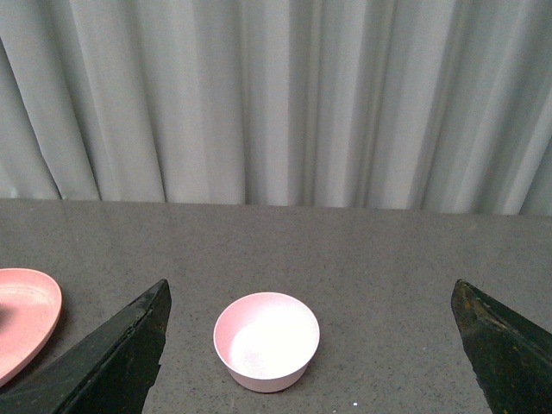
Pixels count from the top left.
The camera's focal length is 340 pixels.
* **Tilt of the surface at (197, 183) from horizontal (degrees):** 88
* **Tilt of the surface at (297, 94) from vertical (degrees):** 0
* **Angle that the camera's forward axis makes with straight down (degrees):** 60
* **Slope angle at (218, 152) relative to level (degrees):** 87
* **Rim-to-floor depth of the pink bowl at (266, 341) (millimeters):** 38
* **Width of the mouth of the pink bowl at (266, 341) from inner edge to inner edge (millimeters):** 118
